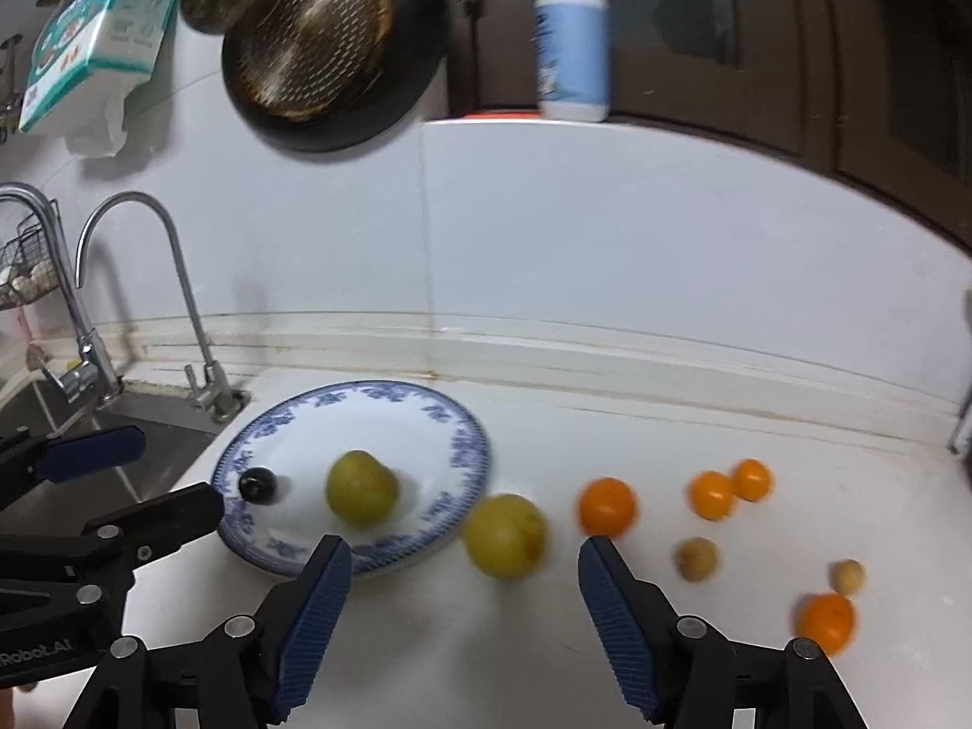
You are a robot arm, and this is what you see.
- How wide do my fingers need to spread to hold the yellow fruit at pixel x=502, y=529?
(A) 2.2 cm
(B) 4.6 cm
- (B) 4.6 cm
- Camera distance of the yellow fruit at pixel x=502, y=529?
(A) 35.6 cm
(B) 93.1 cm
(C) 57.6 cm
(D) 22.0 cm
- (D) 22.0 cm
- I'd like to know which is nearer the camera: the large orange at pixel x=607, y=504 or the blue-patterned white plate.
(A) the blue-patterned white plate
(B) the large orange
- (B) the large orange
- Let me know the depth of the faucet at pixel x=213, y=397.
(A) 69.1 cm
(B) 21.5 cm
(C) 38.5 cm
(D) 12.0 cm
- (C) 38.5 cm
